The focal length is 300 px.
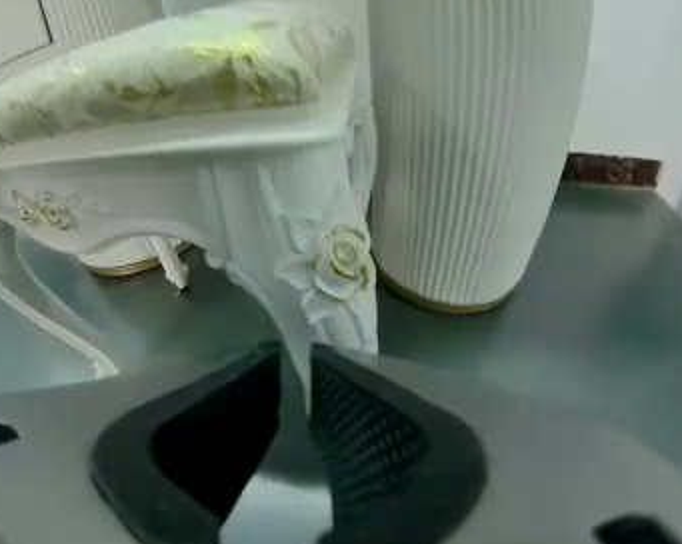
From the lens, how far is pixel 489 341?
0.446m

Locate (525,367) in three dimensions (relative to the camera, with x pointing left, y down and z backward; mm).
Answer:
(-265, 144, -420)

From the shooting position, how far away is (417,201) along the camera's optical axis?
1.105 feet

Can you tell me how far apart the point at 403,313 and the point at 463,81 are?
1.116ft

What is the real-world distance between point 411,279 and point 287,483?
317 mm

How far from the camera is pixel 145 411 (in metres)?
0.066

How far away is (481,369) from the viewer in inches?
16.72

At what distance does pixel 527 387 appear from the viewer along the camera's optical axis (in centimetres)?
40.3

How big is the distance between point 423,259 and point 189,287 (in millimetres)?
409

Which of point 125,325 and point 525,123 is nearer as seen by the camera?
point 525,123

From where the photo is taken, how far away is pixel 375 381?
91 mm

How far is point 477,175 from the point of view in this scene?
28.9 cm

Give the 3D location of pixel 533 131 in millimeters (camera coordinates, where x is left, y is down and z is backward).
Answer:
(-186, -122, -246)

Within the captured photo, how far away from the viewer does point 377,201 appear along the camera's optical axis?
1.288 feet

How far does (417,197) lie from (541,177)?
0.139 meters

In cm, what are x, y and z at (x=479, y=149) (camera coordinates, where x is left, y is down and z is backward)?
(-13.6, -11.2, -26.6)

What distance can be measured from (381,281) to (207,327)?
11.76 inches

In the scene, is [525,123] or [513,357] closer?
[525,123]

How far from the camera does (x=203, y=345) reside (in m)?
0.463

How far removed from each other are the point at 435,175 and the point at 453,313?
0.242 m
